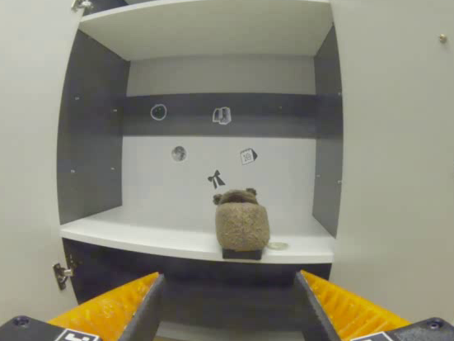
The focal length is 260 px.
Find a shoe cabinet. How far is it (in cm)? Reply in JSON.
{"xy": [212, 26], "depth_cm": 44.9}
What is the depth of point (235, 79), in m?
0.61
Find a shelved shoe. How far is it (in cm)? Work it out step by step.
Location: (241, 224)
Opposite edges: (215, 226), (268, 223)
Apparent size = sqrt((268 - 215)**2 + (226 - 223)**2) = 53 px
Actual size ~ 6.9 cm
Depth = focal length * actual size / apparent size = 260 * 6.9 / 53 = 33.8 cm
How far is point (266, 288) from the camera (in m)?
0.55
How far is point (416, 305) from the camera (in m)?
0.13
